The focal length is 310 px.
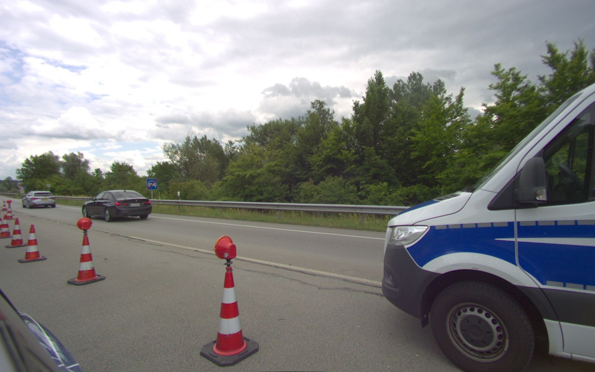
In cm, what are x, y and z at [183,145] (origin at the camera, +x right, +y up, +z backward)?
(-1773, 623, -5006)

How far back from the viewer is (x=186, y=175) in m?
52.0

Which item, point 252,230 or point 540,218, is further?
point 252,230

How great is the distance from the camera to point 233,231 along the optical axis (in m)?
10.7

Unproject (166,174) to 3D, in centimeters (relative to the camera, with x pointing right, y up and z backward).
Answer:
(-2086, 161, -5110)

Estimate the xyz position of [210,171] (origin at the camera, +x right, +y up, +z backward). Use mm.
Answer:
(-13599, 2214, -50982)

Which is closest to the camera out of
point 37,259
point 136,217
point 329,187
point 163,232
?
point 37,259

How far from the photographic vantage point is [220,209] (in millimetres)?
18980

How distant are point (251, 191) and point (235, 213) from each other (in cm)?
234

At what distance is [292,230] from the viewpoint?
10.7 meters

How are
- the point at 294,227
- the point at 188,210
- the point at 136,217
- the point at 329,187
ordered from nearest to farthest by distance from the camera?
1. the point at 294,227
2. the point at 136,217
3. the point at 329,187
4. the point at 188,210

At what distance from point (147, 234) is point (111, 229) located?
8.75ft

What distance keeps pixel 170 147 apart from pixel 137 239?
45.0 m

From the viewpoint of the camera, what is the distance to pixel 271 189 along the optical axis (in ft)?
61.6

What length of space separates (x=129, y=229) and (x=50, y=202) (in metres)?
19.4

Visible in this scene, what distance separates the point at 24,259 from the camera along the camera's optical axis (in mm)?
6529

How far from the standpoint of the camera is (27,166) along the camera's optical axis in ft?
235

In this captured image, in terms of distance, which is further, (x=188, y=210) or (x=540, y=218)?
(x=188, y=210)

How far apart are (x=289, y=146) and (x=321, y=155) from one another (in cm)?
288

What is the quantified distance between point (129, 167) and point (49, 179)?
22455 millimetres

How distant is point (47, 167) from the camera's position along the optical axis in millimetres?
72828

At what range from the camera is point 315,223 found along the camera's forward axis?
11.9 m

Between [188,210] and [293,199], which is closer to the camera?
[188,210]
